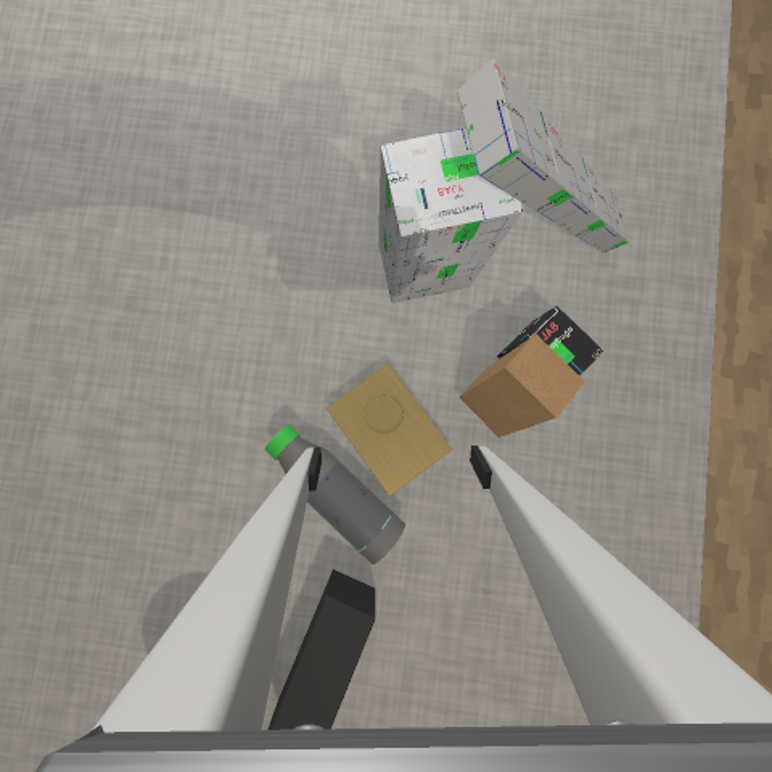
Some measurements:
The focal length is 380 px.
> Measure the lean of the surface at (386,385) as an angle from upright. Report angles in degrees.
90
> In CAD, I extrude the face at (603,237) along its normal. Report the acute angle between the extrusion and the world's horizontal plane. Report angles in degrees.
0
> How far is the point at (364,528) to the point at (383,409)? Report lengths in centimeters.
10.1
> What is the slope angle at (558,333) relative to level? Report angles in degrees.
0
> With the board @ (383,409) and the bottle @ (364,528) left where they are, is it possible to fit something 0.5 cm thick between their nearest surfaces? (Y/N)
Y
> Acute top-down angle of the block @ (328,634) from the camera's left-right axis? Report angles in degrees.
67
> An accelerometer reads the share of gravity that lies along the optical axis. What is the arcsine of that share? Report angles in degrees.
84
